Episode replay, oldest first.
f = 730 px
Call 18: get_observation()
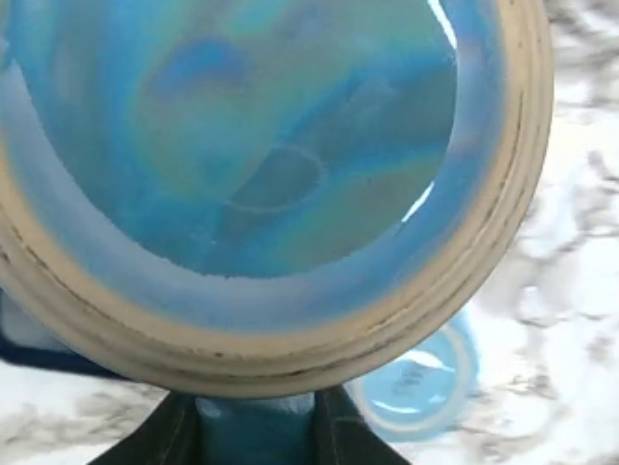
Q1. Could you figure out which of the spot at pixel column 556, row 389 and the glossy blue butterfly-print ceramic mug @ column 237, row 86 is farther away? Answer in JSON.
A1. {"value": "spot at pixel column 556, row 389"}

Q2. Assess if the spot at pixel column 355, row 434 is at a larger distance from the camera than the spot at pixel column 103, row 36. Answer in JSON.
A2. {"value": true}

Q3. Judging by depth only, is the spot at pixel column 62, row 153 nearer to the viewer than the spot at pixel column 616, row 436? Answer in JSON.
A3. {"value": true}

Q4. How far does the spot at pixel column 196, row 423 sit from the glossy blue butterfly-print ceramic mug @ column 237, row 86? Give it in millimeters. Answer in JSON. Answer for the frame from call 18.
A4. {"value_mm": 54}

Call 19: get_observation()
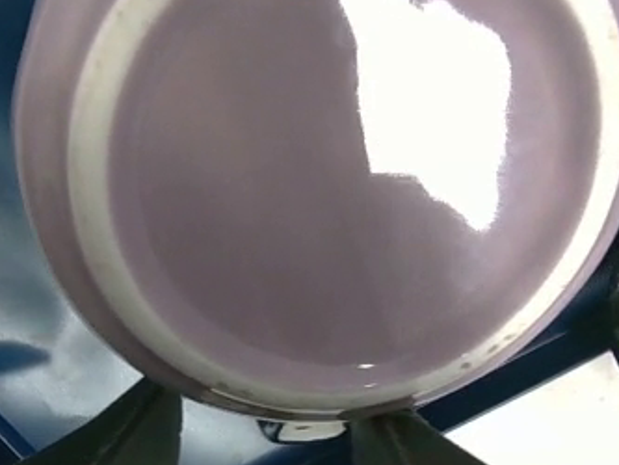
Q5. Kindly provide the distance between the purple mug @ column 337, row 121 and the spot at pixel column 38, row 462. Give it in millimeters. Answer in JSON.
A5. {"value_mm": 60}

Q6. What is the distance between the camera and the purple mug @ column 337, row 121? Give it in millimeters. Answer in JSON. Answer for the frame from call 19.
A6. {"value_mm": 95}

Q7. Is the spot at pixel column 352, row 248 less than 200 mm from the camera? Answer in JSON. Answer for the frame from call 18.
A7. {"value": true}

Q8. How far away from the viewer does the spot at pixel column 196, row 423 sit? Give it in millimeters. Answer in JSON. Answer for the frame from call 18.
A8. {"value_mm": 110}

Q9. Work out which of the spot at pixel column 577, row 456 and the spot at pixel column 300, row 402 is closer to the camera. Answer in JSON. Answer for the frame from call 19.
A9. {"value": "spot at pixel column 300, row 402"}

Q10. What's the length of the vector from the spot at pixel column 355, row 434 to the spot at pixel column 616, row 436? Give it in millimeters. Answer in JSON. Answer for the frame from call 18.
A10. {"value_mm": 389}

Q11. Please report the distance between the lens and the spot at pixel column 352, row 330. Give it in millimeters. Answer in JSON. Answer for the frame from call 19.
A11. {"value_mm": 106}

